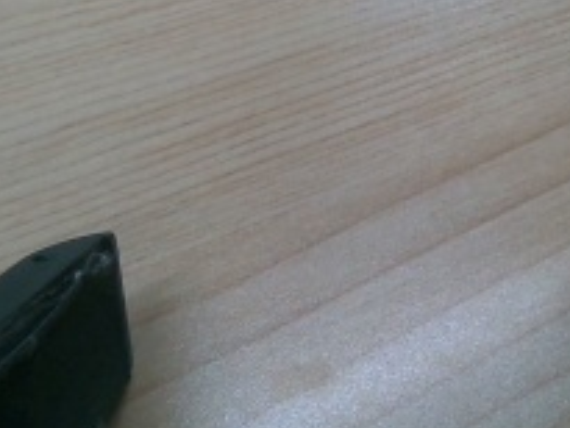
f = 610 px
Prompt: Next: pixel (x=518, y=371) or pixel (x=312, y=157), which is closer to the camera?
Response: pixel (x=518, y=371)

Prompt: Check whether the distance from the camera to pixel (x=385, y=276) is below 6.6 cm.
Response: no

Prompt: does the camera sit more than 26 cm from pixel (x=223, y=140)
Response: no

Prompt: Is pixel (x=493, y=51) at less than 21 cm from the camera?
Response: yes

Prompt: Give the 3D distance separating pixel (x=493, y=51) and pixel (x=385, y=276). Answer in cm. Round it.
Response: 6 cm

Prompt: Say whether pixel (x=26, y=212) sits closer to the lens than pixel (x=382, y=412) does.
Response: no

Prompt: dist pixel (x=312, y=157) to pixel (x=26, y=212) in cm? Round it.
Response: 6 cm

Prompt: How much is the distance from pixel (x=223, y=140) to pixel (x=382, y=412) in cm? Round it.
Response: 6 cm

